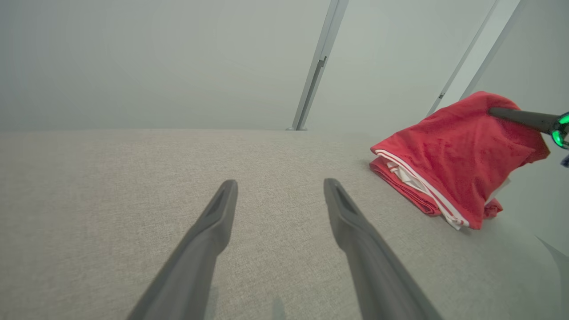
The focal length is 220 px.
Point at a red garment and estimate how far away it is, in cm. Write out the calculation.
Pixel: (459, 151)
Endpoints: (415, 203), (505, 97)
Apparent size = sqrt((505 - 415)**2 + (203 - 97)**2) = 139 px
True size ~ 19.8 cm
Depth = focal length * true size / apparent size = 220 * 19.8 / 139 = 31.3 cm
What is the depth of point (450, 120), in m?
0.34
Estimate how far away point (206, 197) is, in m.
0.21
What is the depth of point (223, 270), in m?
0.16
